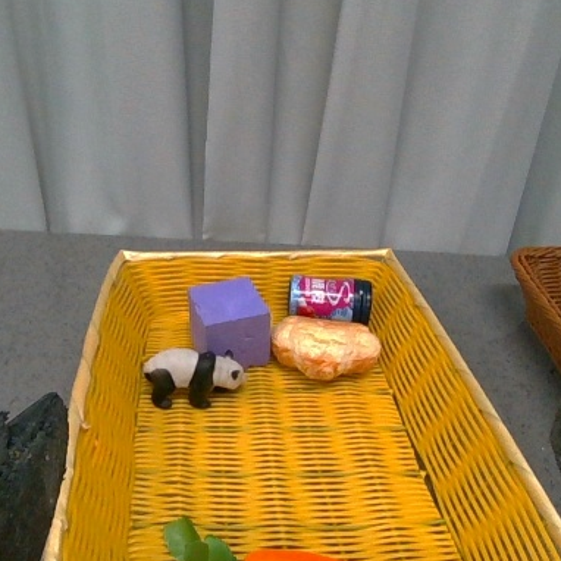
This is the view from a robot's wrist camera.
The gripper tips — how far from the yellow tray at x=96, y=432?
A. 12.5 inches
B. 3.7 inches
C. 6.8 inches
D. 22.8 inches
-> A
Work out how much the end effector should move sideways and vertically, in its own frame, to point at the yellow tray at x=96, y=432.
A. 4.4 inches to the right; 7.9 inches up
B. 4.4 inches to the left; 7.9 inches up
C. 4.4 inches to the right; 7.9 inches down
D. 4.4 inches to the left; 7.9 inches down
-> D
